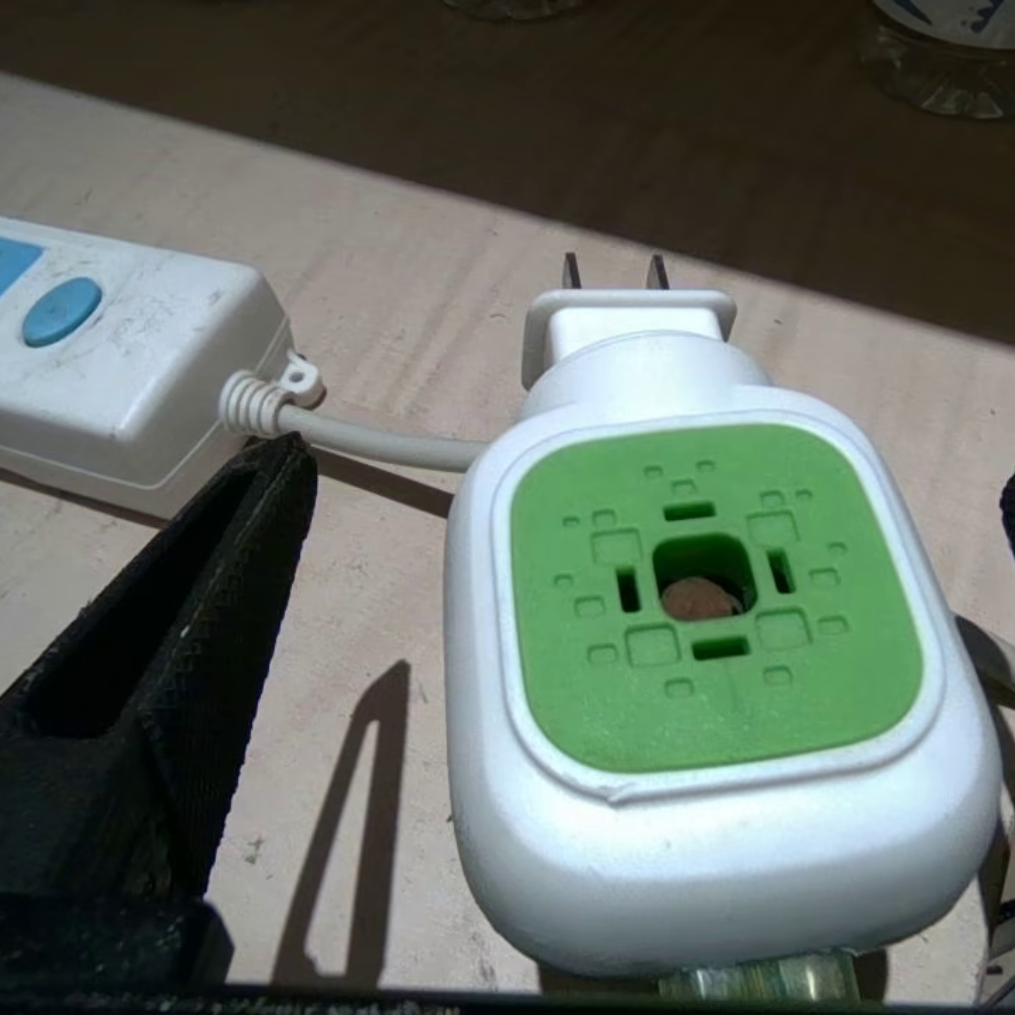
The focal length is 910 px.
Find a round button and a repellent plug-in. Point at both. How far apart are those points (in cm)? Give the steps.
Round button: pixel (65, 305), depth: about 19.4 cm
Repellent plug-in: pixel (729, 770), depth: about 7.6 cm
Offset across the image: about 14.0 cm
Depth offset = 19.4 - 7.6 = 11.8 cm
Straight-line distance = sqrt(offset across the image^2 + depth offset^2) = sqrt(14.0^2 + 11.8^2) = 18.3 cm
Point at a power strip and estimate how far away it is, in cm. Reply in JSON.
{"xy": [27, 347], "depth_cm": 18.8}
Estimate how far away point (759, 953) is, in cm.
7.7
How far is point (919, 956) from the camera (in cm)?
14.0
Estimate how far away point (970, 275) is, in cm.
22.5
